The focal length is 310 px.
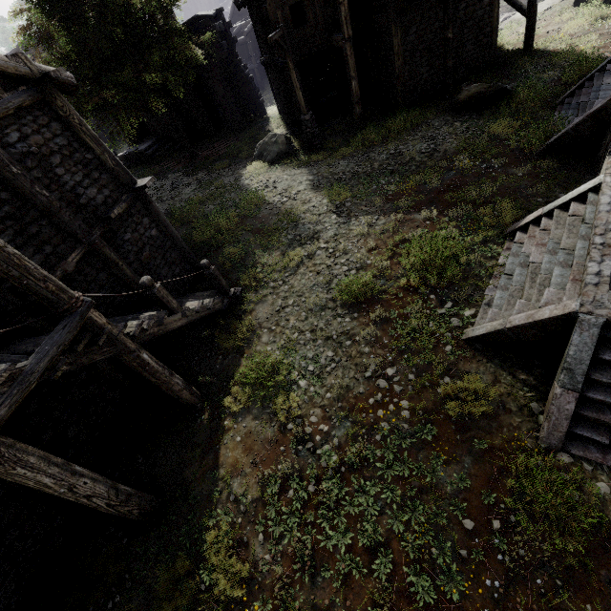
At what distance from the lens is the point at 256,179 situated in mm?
15133

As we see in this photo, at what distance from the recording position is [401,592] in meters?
4.53

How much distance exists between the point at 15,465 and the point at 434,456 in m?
6.53

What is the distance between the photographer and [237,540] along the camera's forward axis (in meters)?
5.65

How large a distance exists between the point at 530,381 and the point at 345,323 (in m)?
4.11

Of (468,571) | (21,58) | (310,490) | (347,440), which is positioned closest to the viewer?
(468,571)

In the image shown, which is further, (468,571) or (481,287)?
(481,287)

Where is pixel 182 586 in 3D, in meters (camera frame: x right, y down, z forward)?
(-2.15, 4.93, 5.36)

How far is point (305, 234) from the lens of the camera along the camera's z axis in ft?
38.0

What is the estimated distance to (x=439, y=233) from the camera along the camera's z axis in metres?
8.45

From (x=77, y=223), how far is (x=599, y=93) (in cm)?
1594

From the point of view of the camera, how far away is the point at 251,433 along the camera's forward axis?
6949 millimetres

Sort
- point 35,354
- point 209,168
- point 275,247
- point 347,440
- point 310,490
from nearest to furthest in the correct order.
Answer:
1. point 35,354
2. point 310,490
3. point 347,440
4. point 275,247
5. point 209,168

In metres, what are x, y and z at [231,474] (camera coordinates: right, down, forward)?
(-1.57, 3.60, 6.48)

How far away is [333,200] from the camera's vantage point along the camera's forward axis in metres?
12.5

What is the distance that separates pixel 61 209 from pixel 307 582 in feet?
30.2

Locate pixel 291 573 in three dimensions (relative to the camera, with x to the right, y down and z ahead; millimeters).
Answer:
(-231, 4462, 5090)

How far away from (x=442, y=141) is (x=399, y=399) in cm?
1161

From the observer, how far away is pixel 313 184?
13641mm

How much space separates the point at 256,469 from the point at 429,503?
11.0 feet

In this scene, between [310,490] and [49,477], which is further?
[310,490]

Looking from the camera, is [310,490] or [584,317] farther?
[310,490]

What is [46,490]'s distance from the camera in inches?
184
